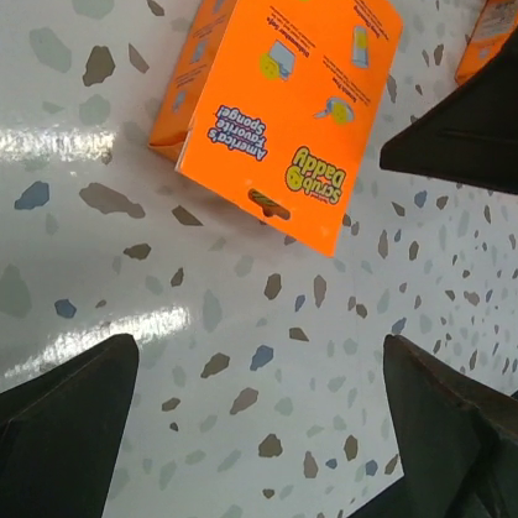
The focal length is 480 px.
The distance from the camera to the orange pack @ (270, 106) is 22.1 centimeters.
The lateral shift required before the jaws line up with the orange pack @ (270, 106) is 0.2 centimeters right.
